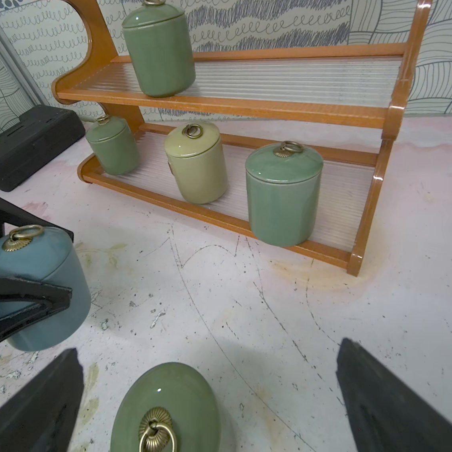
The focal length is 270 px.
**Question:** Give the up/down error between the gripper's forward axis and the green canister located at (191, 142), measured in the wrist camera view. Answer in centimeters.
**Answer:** Up: 0.4 centimetres

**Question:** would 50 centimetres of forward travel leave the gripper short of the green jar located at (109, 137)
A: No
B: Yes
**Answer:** A: No

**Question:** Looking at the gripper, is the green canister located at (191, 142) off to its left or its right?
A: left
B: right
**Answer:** A: left

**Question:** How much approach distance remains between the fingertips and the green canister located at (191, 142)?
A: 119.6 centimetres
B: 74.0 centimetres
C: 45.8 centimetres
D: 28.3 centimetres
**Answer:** D: 28.3 centimetres

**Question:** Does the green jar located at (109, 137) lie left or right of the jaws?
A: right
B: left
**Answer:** B: left

